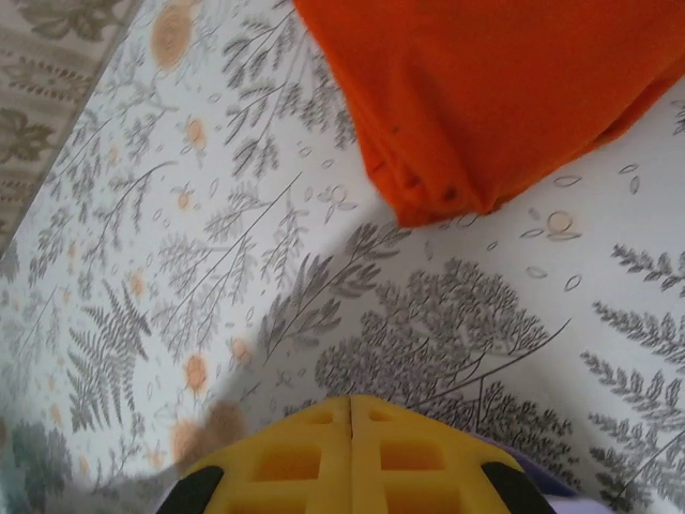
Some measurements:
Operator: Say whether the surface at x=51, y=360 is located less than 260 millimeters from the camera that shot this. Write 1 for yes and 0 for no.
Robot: 0
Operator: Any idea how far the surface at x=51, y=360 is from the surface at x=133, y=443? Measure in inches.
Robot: Approximately 5.3 inches.
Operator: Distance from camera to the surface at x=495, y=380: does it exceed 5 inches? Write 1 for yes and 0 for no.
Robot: 1
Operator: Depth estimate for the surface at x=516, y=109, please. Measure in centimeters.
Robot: Approximately 13.2 centimeters.
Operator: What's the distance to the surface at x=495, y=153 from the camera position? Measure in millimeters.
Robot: Approximately 135 millimeters.
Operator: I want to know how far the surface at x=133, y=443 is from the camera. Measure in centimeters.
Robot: Approximately 30.4 centimeters.
